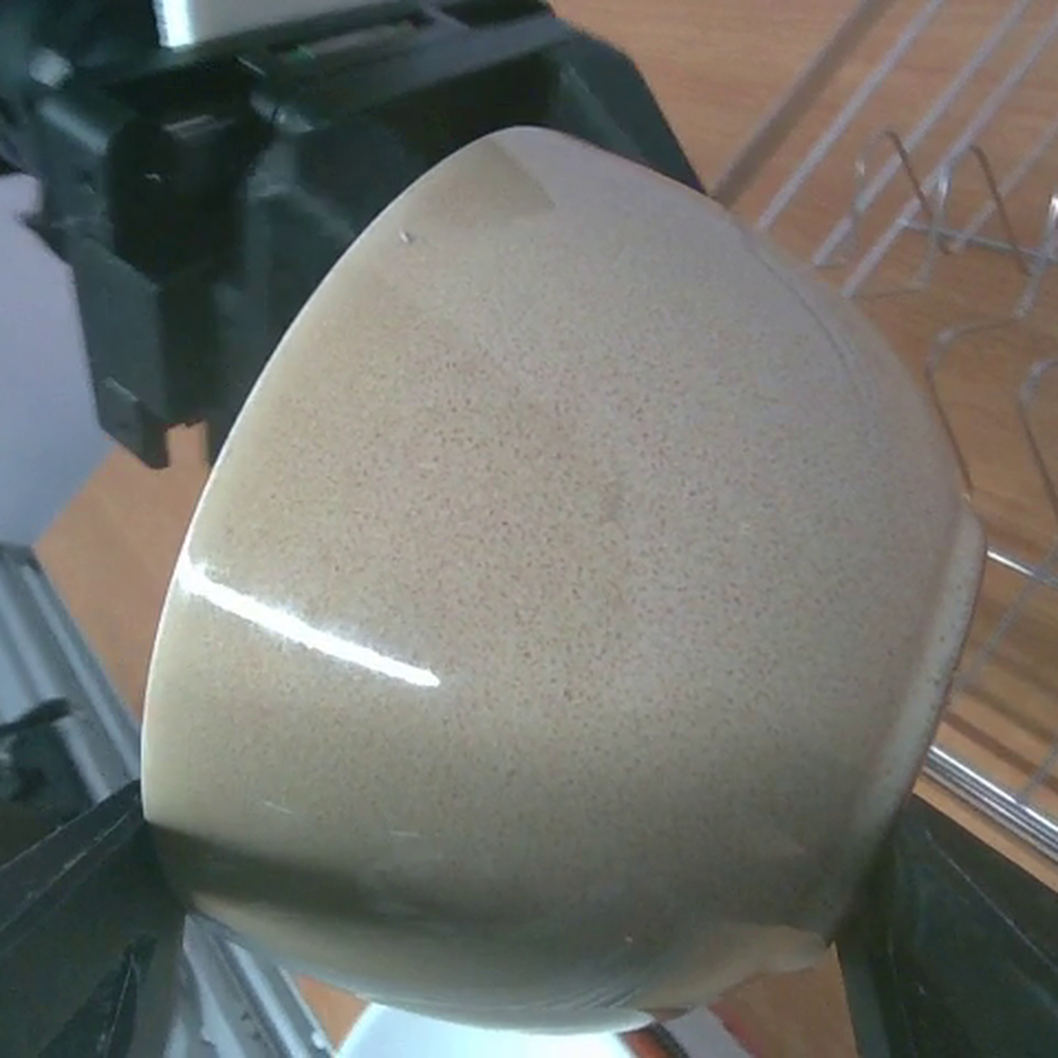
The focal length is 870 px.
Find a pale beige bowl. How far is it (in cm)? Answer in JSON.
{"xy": [567, 611], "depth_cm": 7.0}
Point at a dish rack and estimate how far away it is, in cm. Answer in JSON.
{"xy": [992, 170], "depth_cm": 36.7}
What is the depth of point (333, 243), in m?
0.110
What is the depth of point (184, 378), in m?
0.140
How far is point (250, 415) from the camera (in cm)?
7.4
